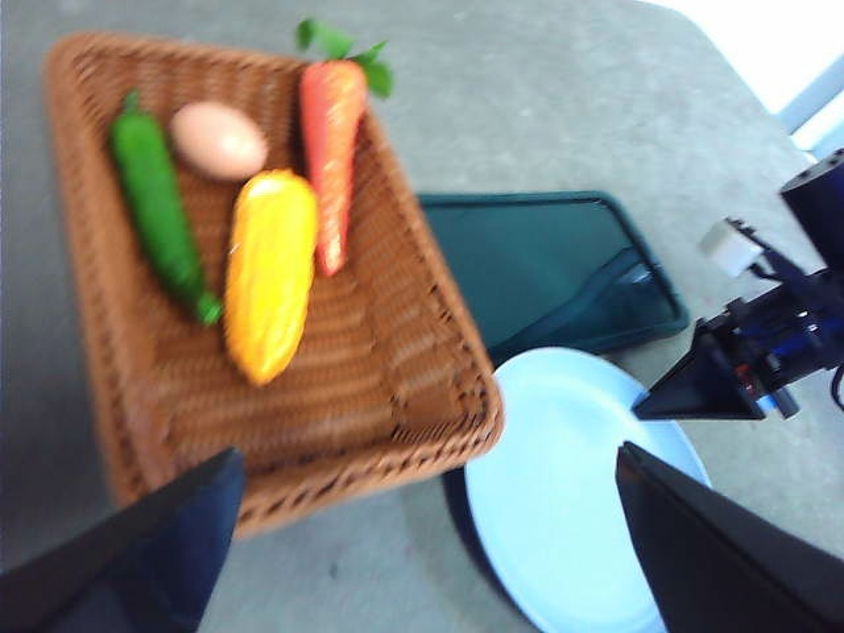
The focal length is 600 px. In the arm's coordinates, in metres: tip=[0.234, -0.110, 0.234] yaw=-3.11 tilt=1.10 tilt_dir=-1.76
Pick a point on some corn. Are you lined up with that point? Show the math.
Corn: pixel (269, 274)
Spot straight below the gripper: below the picture
Offset right in the picture ≈ -0.036 m
Offset up in the picture ≈ 0.171 m
Picture right, in the arm's axes = (cos(yaw), sin(yaw)) = (cos(-3.11), sin(-3.11)) = (-1.000, -0.032)
Picture up, in the arm's axes = (-sin(yaw), cos(yaw)) = (0.032, -1.000)
Move = offset right * picture right + offset up * picture up = -0.036 * (-1.000, -0.032) + 0.171 * (0.032, -1.000) = (0.041, -0.170) m
Target = tip + move = (0.234, -0.110) + (0.041, -0.170) = (0.275, -0.280) m
Length of the move = sqrt(0.041^2 + (-0.170)^2) = 0.175 m
Lined up (within 0.02 m)? 0.175 >= 0.02, so no
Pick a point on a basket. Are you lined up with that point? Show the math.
Basket: pixel (409, 396)
Spot straight below the gripper: below the picture
Offset right in the picture ≈ 0.062 m
Offset up in the picture ≈ 0.141 m
Picture right, in the arm's axes = (cos(yaw), sin(yaw)) = (cos(-3.11), sin(-3.11)) = (-1.000, -0.032)
Picture up, in the arm's axes = (-sin(yaw), cos(yaw)) = (0.032, -1.000)
Move = offset right * picture right + offset up * picture up = 0.062 * (-1.000, -0.032) + 0.141 * (0.032, -1.000) = (-0.057, -0.143) m
Target = tip + move = (0.234, -0.110) + (-0.057, -0.143) = (0.177, -0.253) m
Length of the move = sqrt((-0.057)^2 + (-0.143)^2) = 0.154 m
Lined up (within 0.02 m)? 0.154 >= 0.02, so no
